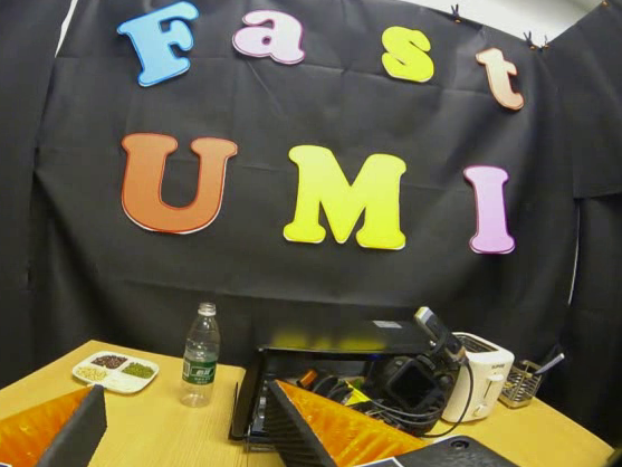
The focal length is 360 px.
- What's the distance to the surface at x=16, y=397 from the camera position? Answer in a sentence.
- In camera coordinates, the surface at x=16, y=397 has a depth of 36.2 centimetres.
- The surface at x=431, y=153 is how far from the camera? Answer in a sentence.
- The surface at x=431, y=153 lies at roughly 99.7 centimetres from the camera.
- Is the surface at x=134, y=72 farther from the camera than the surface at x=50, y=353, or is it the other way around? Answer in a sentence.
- Of the surface at x=134, y=72 and the surface at x=50, y=353, the one farther from the camera is the surface at x=134, y=72.
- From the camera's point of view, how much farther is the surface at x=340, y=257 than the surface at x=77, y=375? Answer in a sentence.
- The depth gap between the surface at x=77, y=375 and the farther surface at x=340, y=257 is 41.8 centimetres.
